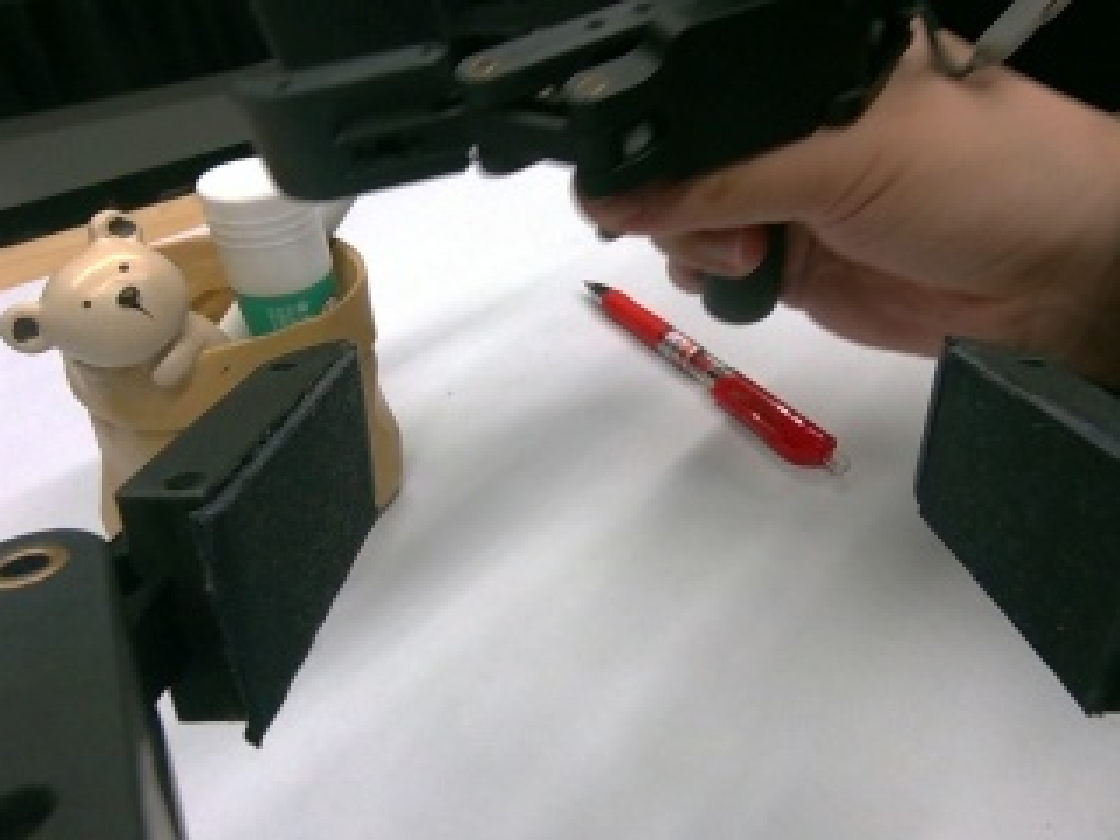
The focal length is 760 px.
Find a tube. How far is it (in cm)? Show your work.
Position in the image: (264, 236)
Opposite edges: (243, 160), (302, 321)
Size in pixels = sqrt((302 - 243)^2 + (321 - 160)^2) = 171 px
Physical size: about 4.0 cm
Depth = focal length * physical size / size in pixels = 760 * 4.0 / 171 = 17.8 cm
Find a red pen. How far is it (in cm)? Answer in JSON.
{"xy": [719, 372], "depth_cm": 28.7}
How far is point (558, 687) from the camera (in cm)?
19.4
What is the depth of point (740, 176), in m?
0.157
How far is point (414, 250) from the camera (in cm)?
38.8
